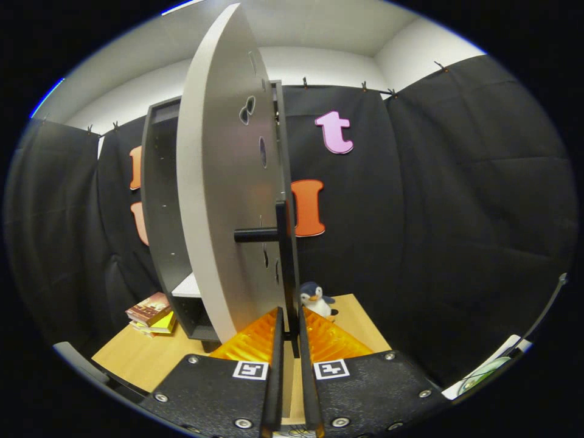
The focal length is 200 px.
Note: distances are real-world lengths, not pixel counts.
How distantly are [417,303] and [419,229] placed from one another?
529mm

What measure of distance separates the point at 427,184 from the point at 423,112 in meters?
0.50

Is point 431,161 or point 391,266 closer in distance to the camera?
point 431,161

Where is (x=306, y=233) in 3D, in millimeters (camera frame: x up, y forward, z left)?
(-86, 1009, -76)

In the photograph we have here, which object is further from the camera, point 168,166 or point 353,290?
point 353,290

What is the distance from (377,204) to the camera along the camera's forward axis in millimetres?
1010

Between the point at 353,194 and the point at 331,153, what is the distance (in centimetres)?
27.5

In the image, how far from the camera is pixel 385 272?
1.05 meters

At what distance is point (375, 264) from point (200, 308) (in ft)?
3.03

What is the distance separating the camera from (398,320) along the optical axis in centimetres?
104.5

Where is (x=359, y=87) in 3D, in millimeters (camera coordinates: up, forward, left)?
(1026, 997, -454)

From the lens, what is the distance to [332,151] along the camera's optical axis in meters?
0.97

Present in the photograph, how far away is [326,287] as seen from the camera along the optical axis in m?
1.04

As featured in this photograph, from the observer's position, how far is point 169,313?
0.67 metres

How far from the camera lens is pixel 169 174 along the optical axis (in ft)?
1.81

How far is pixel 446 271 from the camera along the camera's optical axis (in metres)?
0.79
